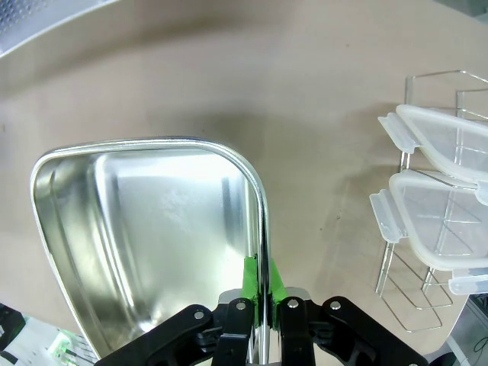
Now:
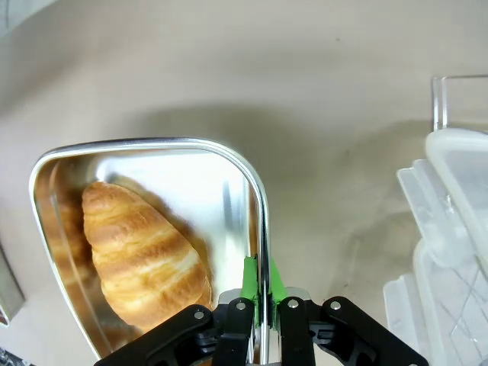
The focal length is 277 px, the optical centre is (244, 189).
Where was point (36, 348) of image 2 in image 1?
[34, 290]
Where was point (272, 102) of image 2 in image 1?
[302, 78]
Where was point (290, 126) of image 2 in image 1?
[311, 94]
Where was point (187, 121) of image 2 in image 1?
[244, 81]
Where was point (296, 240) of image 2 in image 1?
[307, 175]
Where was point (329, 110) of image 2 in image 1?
[337, 88]
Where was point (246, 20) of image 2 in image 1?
[292, 24]
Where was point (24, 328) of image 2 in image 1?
[28, 266]
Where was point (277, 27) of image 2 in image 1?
[310, 32]
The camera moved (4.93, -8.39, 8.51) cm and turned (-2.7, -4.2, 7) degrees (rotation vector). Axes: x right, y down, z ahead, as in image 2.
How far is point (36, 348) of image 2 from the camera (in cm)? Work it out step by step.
Match in image 1: (34, 290)
Lens distortion: too large to triangulate
Depth ~ 36.4 cm
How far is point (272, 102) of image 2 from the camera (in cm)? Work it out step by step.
Match in image 1: (302, 78)
Lens distortion: too large to triangulate
Depth ~ 19.3 cm
